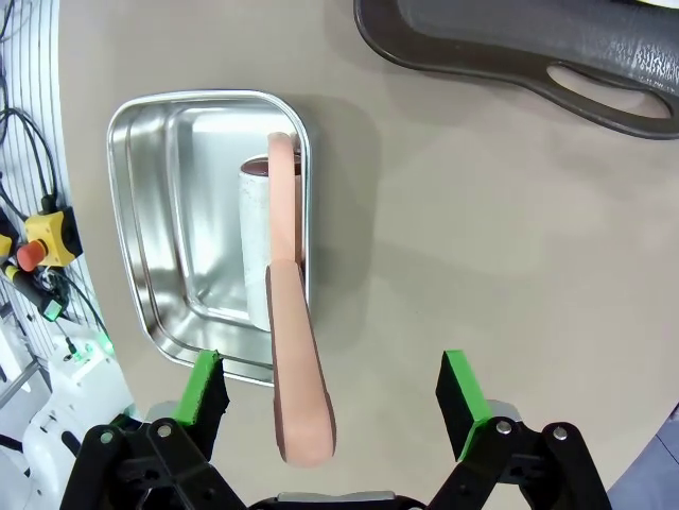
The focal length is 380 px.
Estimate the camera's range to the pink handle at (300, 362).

12.6 centimeters

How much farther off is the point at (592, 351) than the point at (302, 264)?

4.3 centimeters

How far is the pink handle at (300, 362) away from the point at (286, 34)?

18.2 centimeters

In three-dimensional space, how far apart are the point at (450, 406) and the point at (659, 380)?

28.2 centimeters

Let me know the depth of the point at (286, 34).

19.7 centimeters

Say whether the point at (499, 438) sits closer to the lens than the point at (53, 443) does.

Yes

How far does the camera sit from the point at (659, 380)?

24.4 centimeters

